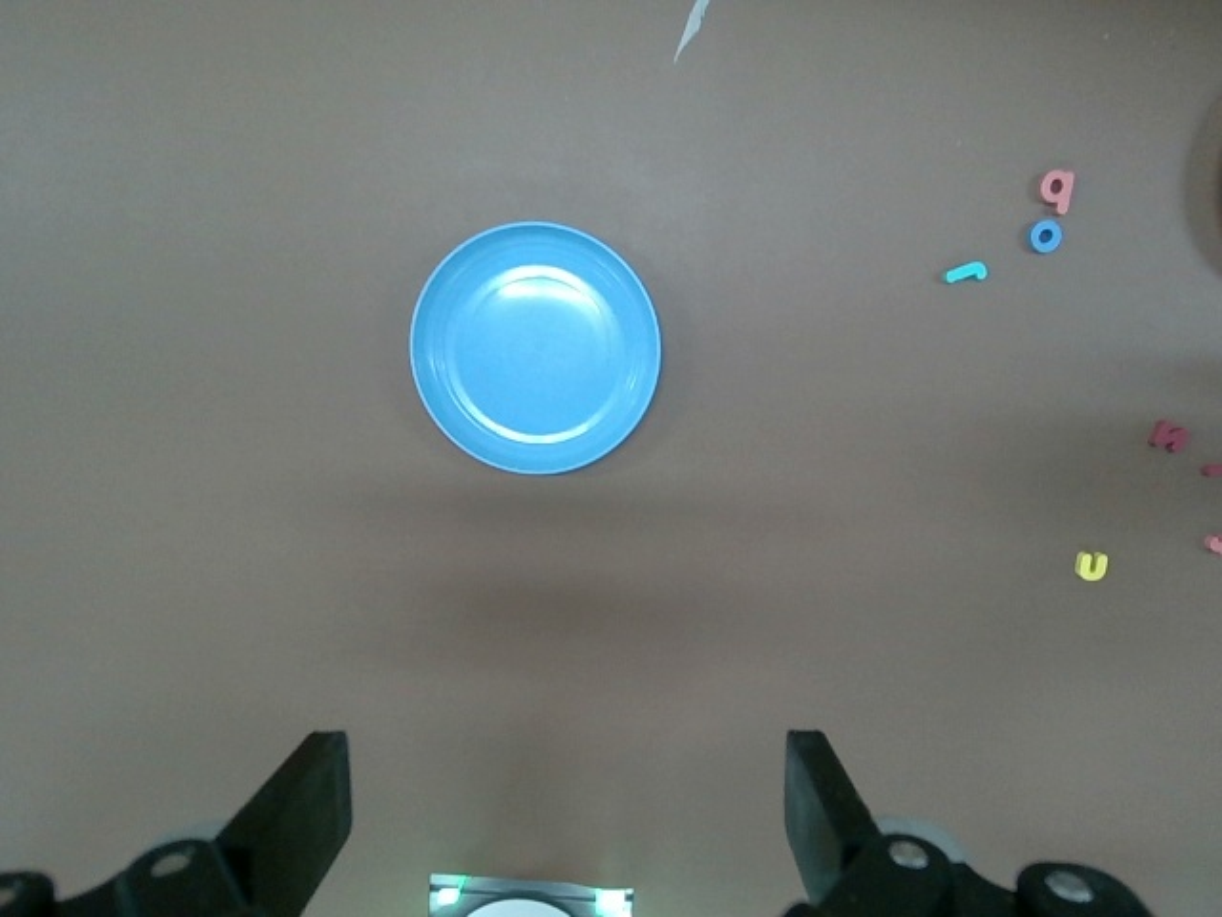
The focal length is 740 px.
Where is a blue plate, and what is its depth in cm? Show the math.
Position in the image: (537, 339)
Endpoints: (409, 347), (659, 347)
Span in the image = 659 - 409 = 250 px
True span ≈ 19.7 cm
Depth = focal length · true span / span in the image = 740 · 19.7 / 250 = 58.3 cm
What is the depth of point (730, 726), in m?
0.68
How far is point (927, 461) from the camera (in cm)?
63.2
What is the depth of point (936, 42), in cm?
56.9
